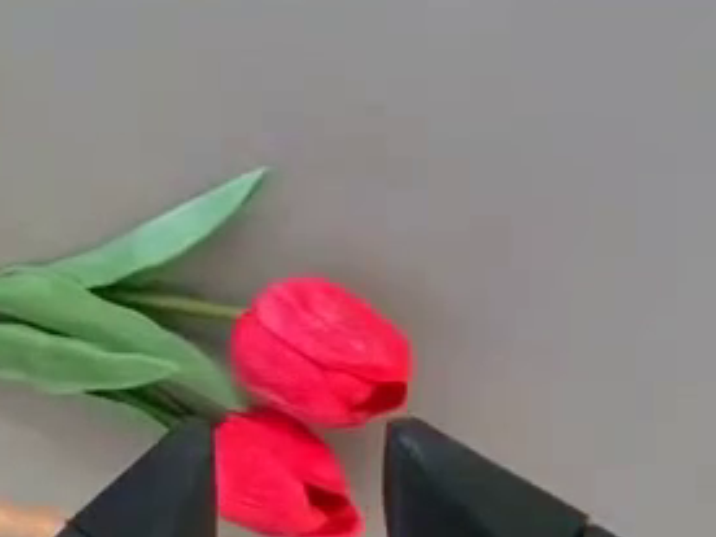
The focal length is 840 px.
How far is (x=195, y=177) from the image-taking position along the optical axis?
0.768 feet

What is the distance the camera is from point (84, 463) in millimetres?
257

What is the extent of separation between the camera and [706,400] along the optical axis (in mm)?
235

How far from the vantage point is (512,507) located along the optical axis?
0.081 m

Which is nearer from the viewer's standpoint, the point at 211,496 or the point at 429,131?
the point at 211,496

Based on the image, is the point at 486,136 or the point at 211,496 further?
the point at 486,136

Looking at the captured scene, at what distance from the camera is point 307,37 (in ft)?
0.733

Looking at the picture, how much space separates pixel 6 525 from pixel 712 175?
234 millimetres

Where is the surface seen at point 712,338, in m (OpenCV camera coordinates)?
(0.090, 0.018, 0.232)

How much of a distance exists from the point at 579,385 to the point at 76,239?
0.148 m

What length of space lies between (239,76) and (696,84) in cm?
11.3

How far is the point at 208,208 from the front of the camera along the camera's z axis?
22.8cm

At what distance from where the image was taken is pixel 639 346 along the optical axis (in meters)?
0.234

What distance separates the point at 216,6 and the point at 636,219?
122 millimetres

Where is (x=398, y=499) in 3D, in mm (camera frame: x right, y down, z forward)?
(4, 27, 98)

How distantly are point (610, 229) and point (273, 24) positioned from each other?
4.01 inches

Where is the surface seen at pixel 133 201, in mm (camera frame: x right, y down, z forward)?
(-65, -19, 237)

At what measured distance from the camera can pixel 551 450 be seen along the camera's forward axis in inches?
9.55

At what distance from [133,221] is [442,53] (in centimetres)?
9.6

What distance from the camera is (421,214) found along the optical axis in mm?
231

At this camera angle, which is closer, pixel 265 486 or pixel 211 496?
pixel 211 496
